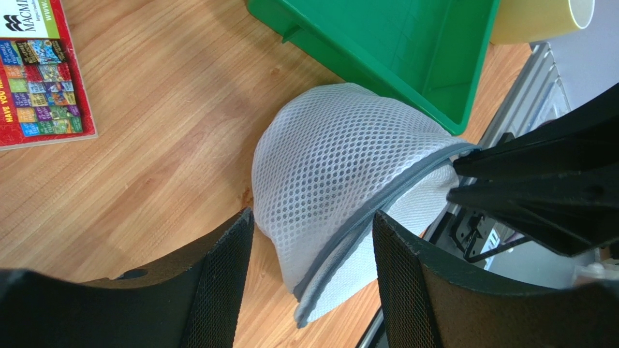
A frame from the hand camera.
**Question:** Measure how far the green tray seen at (403,46) is from the gripper's fingertips. [cm]
**Answer:** 28.0 cm.

**Question:** Determine if the end effector, advanced 60 cm along its pointing direction, would still be short of the yellow cup seen at (532,21). Answer yes or no.
**Answer:** No.

**Question:** I need to line up with the yellow cup seen at (532,21). How far sideways? [cm]
**Answer:** 27.1 cm to the right.

